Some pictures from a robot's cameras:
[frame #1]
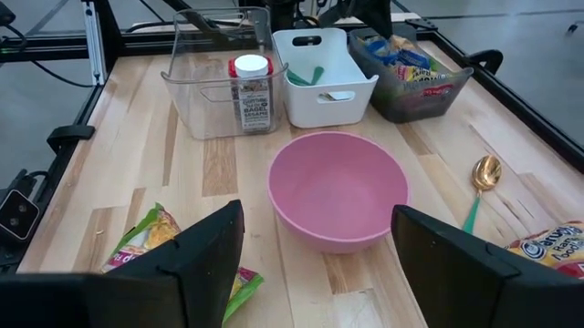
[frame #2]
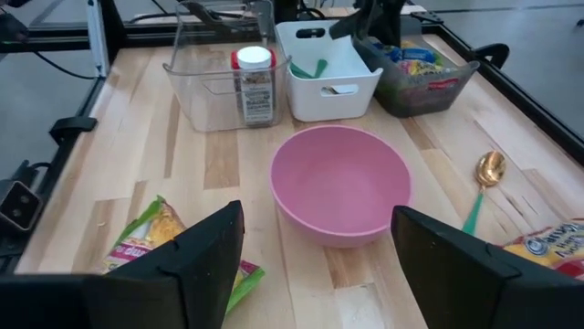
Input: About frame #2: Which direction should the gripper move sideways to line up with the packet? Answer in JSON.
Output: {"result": "right"}
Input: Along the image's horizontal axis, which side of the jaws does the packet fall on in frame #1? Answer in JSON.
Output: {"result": "right"}
